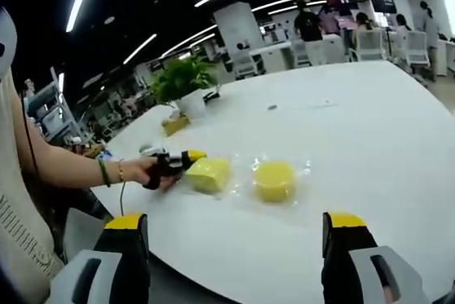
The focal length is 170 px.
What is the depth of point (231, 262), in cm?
22.4
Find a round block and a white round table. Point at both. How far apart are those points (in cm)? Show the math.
Round block: at (273, 181), depth ≈ 29.7 cm
White round table: at (364, 150), depth ≈ 29.9 cm
Offset across the image ≈ 22.2 cm
Depth offset = 29.9 − 29.7 = 0.2 cm
Straight-line distance = √(offset across the image² + depth offset²) = √(22.2² + 0.2²) = 22.2 cm
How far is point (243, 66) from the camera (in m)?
3.43
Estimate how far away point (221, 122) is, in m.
0.70
